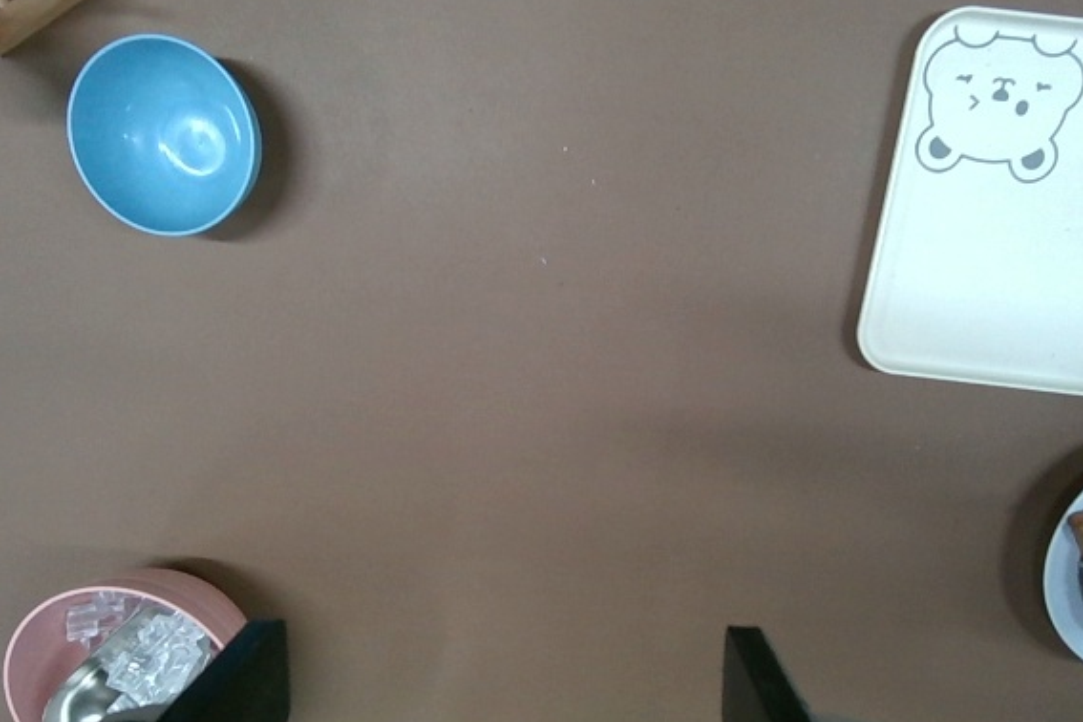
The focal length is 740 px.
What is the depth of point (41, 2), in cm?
53.4
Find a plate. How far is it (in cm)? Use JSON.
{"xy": [1017, 243], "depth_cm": 56.0}
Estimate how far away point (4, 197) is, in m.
0.583
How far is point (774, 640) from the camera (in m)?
0.651
